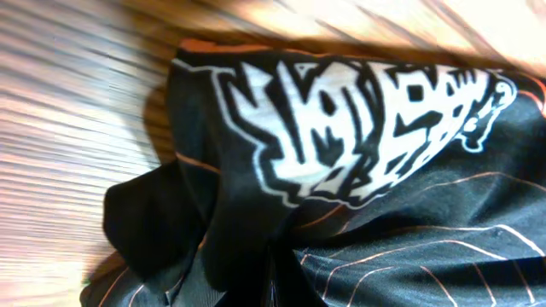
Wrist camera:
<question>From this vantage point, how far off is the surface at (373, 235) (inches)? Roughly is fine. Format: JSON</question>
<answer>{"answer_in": 4}</answer>
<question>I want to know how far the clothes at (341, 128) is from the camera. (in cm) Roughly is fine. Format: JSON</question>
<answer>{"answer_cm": 6}</answer>
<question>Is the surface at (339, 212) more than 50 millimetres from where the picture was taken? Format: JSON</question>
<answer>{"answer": true}</answer>
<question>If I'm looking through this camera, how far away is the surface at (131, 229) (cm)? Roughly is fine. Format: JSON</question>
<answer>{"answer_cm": 9}</answer>
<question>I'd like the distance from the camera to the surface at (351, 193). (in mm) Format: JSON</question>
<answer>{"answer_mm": 79}</answer>
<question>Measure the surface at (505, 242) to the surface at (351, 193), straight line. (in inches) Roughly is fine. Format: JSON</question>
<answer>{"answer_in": 3}</answer>
